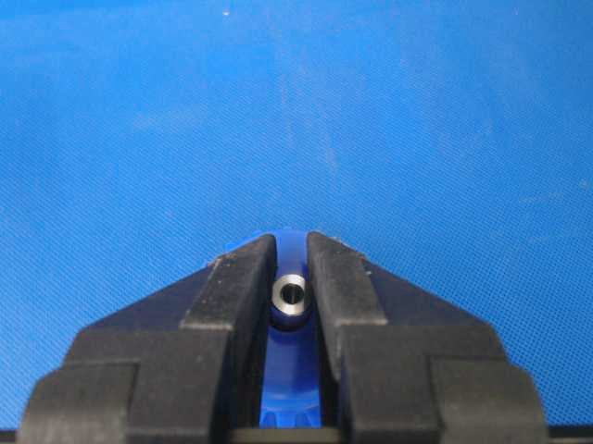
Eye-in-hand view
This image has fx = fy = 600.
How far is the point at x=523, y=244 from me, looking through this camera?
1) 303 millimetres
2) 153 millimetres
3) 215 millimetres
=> 3
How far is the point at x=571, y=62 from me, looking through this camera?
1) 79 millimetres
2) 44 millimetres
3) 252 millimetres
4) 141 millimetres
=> 3
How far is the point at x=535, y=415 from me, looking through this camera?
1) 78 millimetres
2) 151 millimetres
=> 1
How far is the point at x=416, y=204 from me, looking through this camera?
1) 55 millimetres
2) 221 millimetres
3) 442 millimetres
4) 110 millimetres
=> 2
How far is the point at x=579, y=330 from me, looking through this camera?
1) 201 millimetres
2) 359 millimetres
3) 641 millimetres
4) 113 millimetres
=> 1
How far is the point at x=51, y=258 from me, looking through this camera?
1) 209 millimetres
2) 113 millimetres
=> 1
